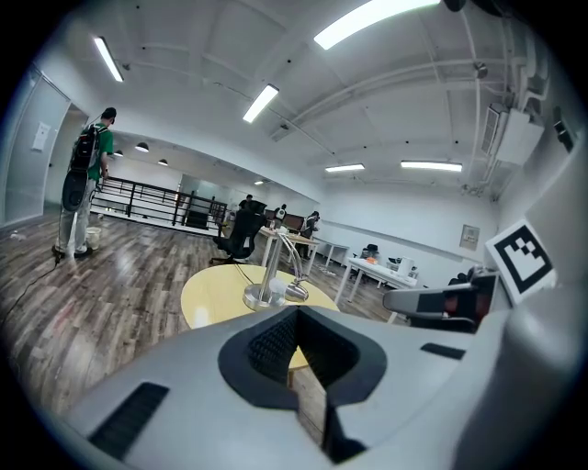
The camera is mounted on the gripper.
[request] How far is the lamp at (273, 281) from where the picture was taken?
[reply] ~0.43 m
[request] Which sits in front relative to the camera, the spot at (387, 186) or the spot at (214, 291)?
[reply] The spot at (214, 291)
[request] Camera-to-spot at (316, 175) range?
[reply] ~5.13 m
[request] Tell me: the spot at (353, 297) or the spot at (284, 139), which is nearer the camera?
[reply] The spot at (353, 297)
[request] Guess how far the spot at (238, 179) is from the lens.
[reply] ~5.10 m
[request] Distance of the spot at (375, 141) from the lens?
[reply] ~2.62 m
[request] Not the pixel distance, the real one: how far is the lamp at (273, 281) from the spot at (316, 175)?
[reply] ~5.40 m
